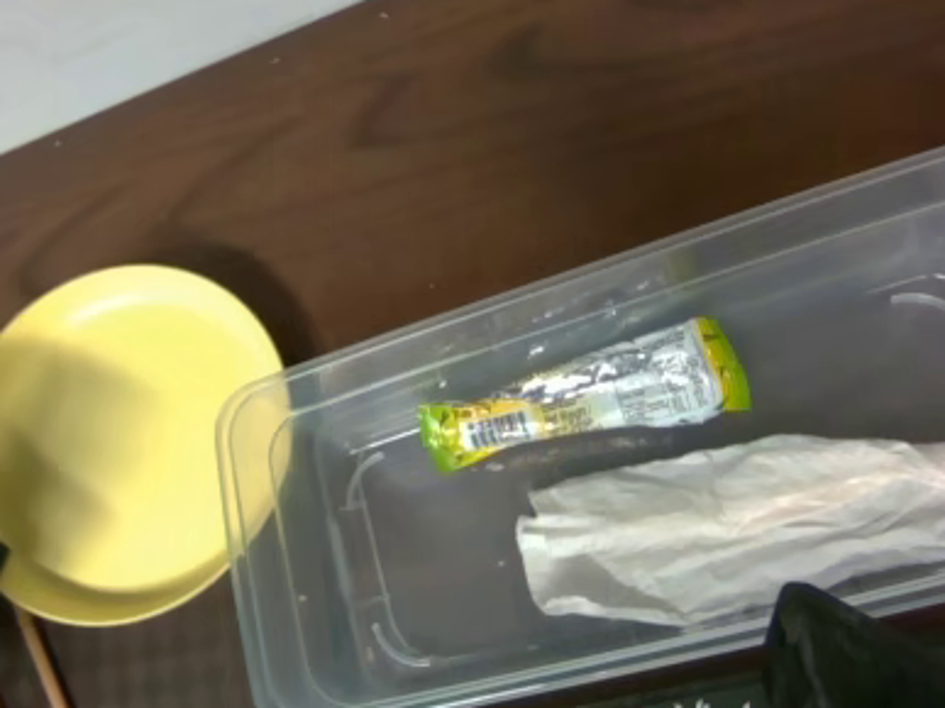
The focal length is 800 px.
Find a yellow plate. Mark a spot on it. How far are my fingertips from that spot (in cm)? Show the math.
Where the fingertips would meet: pixel (362, 651), depth ~ 9.5 cm
Yellow plate: pixel (108, 374), depth ~ 46.2 cm
Ahead = object depth - fingertip depth = 46.2 - 9.5 = 36.7 cm
Right of the fingertips ~ -14.9 cm
Down from the fingertips ~ -2.6 cm
Distance = sqrt(ahead**2 + right**2 + down**2) = sqrt(36.7**2 + (-14.9)**2 + (-2.6)**2) = 39.7 cm
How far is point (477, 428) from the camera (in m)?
0.34
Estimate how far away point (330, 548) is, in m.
0.38
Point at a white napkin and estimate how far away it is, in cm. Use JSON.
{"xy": [667, 543], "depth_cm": 31.9}
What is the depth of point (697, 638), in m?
0.31
